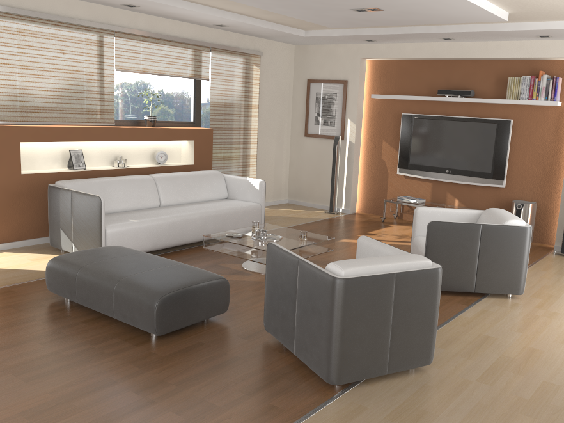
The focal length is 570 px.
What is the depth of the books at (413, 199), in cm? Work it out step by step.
Opposite edges: (397, 197), (425, 201)
Actual size ≈ 39.9 cm
Size in pixels = √((425 - 397)² + (201 - 197)²) = 28 px
Distance = focal length · actual size / size in pixels = 570 · 39.9 / 28 = 812.2 cm
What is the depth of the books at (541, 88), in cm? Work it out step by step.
Opposite edges: (543, 74), (540, 99)
Actual size ≈ 31.4 cm
Size in pixels = √((543 - 540)² + (99 - 74)²) = 25 px
Distance = focal length · actual size / size in pixels = 570 · 31.4 / 25 = 715.9 cm
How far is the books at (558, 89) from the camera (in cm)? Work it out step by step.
Opposite edges: (560, 77), (557, 101)
Actual size ≈ 29.9 cm
Size in pixels = √((560 - 557)² + (101 - 77)²) = 24 px
Distance = focal length · actual size / size in pixels = 570 · 29.9 / 24 = 710.1 cm
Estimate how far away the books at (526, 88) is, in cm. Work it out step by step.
Opposite edges: (526, 75), (523, 100)
Actual size ≈ 30.8 cm
Size in pixels = √((526 - 523)² + (100 - 75)²) = 25 px
Distance = focal length · actual size / size in pixels = 570 · 30.8 / 25 = 702.2 cm
